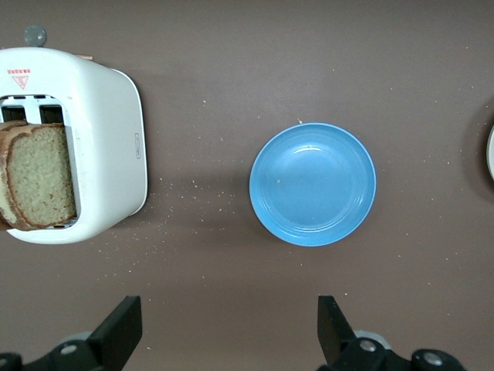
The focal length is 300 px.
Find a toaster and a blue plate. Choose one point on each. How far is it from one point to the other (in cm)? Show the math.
Toaster: at (49, 85), depth: about 31.5 cm
Blue plate: at (312, 185), depth: about 49.0 cm
Offset across the image: about 33.3 cm
Depth offset = 49.0 - 31.5 = 17.5 cm
Total distance = sqrt(offset across the image^2 + depth offset^2) = sqrt(33.3^2 + 17.5^2) = 37.6 cm
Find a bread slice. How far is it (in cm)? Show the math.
Location: (36, 191)
Edge pixels: (28, 125), (39, 228)
Size in pixels = sqrt((39 - 28)^2 + (228 - 125)^2) = 104 px
True size: about 10.3 cm
Distance = focal length * true size / size in pixels = 300 * 10.3 / 104 = 29.7 cm
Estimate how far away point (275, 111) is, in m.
0.474
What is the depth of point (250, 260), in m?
0.525
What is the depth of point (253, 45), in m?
0.456
